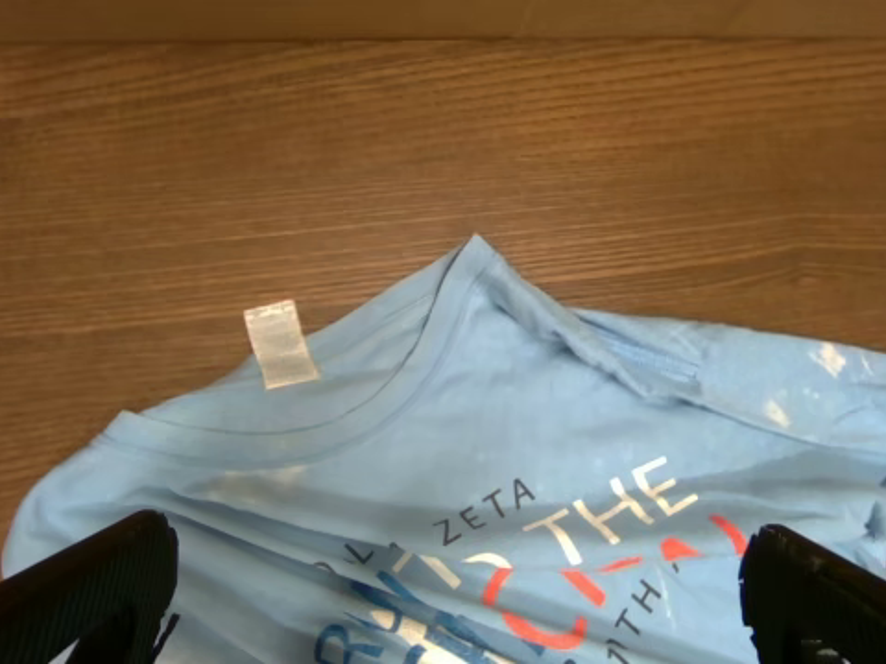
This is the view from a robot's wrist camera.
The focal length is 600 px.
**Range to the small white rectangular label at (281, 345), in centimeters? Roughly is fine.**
32 cm

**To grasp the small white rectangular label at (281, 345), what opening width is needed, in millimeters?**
26 mm

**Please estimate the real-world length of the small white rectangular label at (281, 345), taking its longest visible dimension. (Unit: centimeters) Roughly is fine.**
5 cm

